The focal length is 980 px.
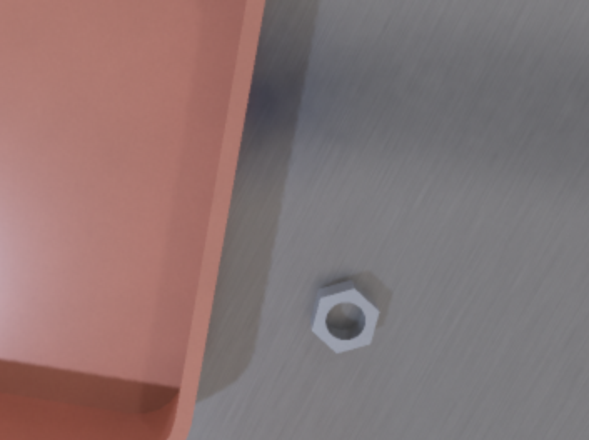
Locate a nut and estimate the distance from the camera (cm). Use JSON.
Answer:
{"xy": [352, 334], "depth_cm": 31.6}

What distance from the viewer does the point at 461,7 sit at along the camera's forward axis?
301mm

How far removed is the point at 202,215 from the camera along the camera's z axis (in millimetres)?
309

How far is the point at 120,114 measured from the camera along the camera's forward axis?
30.1 cm

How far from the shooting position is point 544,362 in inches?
12.89

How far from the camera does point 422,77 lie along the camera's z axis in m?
0.305

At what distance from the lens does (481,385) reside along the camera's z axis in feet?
1.077

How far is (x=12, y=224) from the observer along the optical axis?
307 millimetres

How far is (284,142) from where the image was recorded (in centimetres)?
30.8
